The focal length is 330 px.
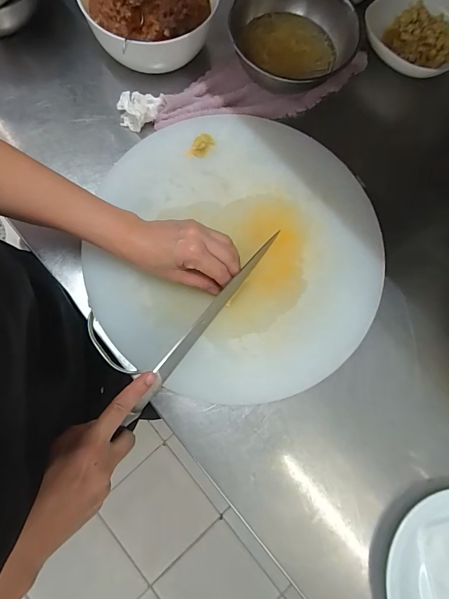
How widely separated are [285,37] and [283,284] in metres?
0.360

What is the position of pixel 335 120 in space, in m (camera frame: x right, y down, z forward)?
(0.189, -0.311, 0.561)

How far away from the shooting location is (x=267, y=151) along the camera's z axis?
43.9 centimetres

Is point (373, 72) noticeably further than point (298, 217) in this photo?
Yes

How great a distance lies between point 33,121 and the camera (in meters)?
0.428

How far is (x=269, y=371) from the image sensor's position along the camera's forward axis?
1.275 ft

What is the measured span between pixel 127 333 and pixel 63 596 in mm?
1245

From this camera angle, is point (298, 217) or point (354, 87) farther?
point (354, 87)

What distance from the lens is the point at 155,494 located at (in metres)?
1.166

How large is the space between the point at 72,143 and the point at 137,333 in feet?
0.920

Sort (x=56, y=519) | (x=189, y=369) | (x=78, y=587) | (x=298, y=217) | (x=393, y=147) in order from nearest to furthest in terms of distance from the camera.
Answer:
1. (x=56, y=519)
2. (x=189, y=369)
3. (x=298, y=217)
4. (x=393, y=147)
5. (x=78, y=587)

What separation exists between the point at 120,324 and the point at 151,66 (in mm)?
362

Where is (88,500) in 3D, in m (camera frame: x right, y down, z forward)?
(-0.109, 0.158, 0.268)

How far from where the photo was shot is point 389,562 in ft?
1.268

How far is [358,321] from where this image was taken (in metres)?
0.409

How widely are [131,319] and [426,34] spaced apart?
0.613m

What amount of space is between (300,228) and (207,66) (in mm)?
288

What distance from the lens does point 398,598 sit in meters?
0.380

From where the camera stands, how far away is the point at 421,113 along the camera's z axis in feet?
1.766

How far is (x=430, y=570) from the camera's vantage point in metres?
0.391

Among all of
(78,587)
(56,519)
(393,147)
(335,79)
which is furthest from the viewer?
(78,587)

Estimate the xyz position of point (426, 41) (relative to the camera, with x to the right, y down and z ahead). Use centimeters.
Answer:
(31.0, -39.9, 50.2)

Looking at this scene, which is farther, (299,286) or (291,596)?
(291,596)
